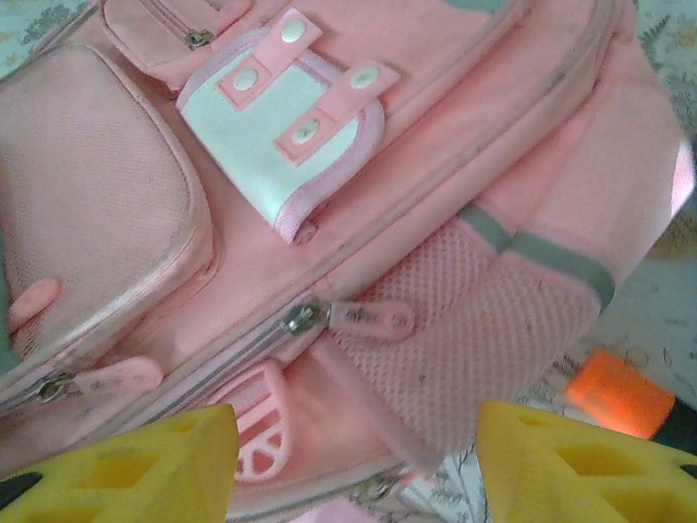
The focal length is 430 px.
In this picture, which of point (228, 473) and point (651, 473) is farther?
point (228, 473)

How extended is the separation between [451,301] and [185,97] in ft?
0.56

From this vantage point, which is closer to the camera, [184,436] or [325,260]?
[184,436]

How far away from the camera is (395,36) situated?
192 mm

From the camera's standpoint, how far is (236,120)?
0.645 ft

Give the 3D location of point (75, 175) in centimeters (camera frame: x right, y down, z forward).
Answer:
(-13.8, -4.3, 21.1)

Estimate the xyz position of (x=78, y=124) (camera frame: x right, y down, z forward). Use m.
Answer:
(-0.148, -0.074, 0.228)

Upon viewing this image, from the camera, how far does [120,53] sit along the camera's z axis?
253 millimetres

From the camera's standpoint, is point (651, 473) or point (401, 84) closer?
point (651, 473)

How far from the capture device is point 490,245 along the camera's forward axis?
161mm

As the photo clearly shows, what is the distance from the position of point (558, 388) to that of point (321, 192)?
13.7 cm

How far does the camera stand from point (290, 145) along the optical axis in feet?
0.58

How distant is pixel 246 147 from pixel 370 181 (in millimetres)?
59

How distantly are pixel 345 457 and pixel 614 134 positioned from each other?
0.515 feet

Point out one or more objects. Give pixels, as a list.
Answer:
- mesh side pocket [479,327]

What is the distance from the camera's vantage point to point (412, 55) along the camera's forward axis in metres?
0.18

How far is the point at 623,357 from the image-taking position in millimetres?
188

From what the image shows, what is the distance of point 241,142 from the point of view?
189 millimetres
